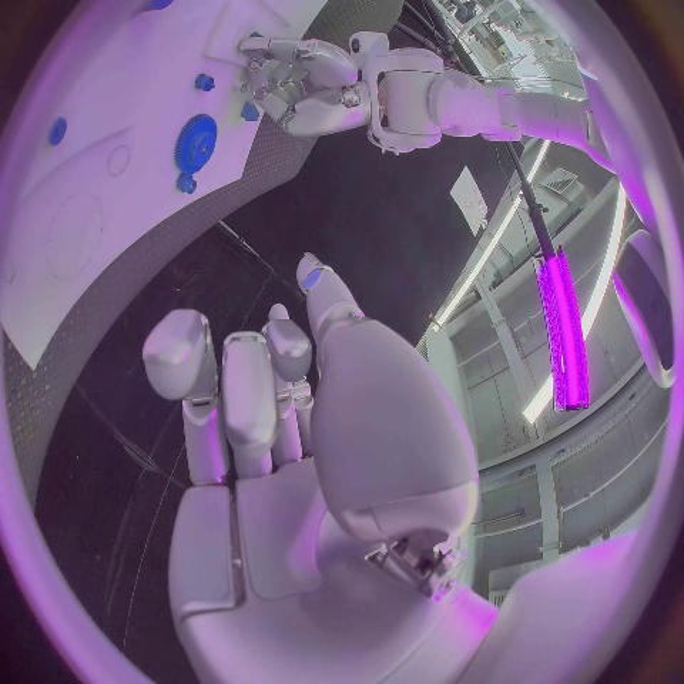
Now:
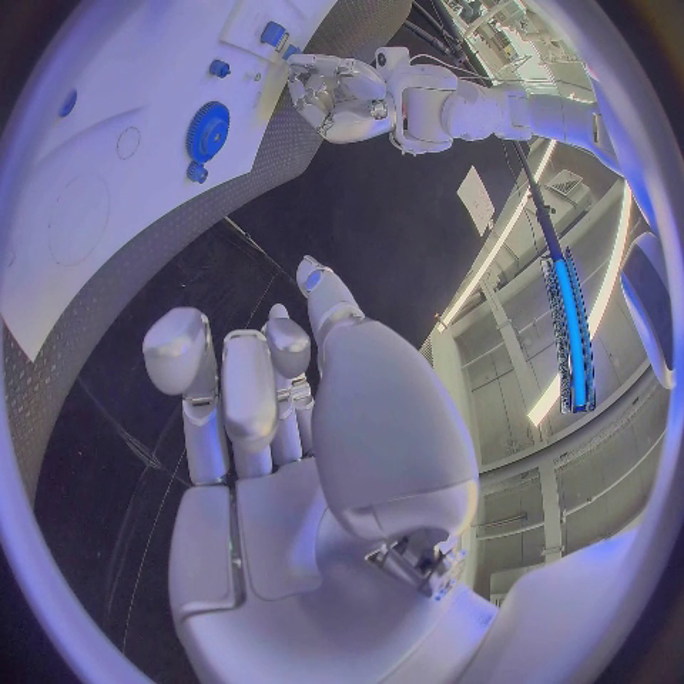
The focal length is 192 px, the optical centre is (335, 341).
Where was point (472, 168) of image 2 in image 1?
[465, 169]
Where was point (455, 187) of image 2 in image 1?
[448, 188]
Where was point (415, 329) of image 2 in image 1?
[412, 329]
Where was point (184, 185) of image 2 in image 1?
[174, 196]
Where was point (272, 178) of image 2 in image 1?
[263, 183]
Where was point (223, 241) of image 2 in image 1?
[216, 245]
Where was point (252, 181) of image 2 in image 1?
[243, 187]
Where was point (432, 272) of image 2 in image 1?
[425, 273]
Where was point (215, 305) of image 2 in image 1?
[212, 307]
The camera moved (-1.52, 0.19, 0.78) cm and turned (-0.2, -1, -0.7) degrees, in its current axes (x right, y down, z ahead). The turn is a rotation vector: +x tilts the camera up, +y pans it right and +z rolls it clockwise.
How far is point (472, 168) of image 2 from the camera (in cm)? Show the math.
Same point in image 1: (465, 169)
Lens distortion: too large to triangulate
Estimated depth ≈ 82.1 cm
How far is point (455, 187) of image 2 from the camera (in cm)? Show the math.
Same point in image 1: (448, 188)
Lens distortion: too large to triangulate
Estimated depth ≈ 86.6 cm
